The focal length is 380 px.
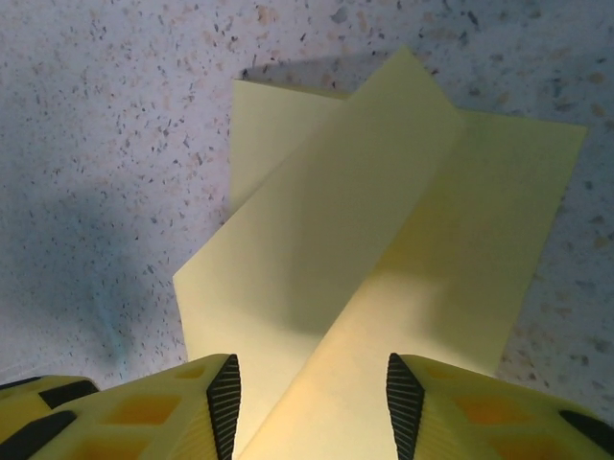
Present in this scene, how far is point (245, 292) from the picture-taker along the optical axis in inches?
4.45

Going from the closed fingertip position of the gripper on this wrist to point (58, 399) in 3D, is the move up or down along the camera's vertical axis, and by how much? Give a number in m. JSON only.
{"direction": "down", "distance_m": 0.043}

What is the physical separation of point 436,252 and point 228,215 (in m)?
0.074

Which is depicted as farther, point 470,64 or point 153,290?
point 153,290

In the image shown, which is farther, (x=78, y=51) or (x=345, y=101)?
(x=78, y=51)

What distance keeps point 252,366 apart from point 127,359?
0.438 ft

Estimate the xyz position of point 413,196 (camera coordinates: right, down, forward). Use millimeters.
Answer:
(24, -8, 84)

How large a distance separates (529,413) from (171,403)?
2.48 inches

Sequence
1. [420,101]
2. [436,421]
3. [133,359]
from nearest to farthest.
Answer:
1. [436,421]
2. [420,101]
3. [133,359]

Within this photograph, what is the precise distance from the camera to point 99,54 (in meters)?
0.159

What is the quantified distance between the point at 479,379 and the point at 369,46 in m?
0.079

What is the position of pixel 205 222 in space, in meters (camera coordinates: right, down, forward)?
(-0.040, -0.004, 0.145)

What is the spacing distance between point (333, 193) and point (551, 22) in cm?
5.5

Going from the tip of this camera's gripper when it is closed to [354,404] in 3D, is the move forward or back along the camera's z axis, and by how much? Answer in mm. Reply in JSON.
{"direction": "forward", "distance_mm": 31}

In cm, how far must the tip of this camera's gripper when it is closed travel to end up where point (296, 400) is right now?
5.4

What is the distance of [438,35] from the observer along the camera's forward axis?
0.082m

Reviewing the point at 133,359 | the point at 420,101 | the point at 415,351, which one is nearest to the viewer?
the point at 420,101

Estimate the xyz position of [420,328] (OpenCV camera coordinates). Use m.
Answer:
(0.031, 0.026, 0.102)

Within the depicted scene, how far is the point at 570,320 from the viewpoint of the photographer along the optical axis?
3.18 inches

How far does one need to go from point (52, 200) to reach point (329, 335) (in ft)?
0.651

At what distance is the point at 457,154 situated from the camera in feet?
0.282

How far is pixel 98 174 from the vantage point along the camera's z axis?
0.184m

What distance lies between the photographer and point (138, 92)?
149mm

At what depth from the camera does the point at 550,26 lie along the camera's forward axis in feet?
0.232

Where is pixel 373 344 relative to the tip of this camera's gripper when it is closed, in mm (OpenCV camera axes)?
(18, -1, 20)

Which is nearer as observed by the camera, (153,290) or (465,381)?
(465,381)

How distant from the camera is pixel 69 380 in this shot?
0.181 meters
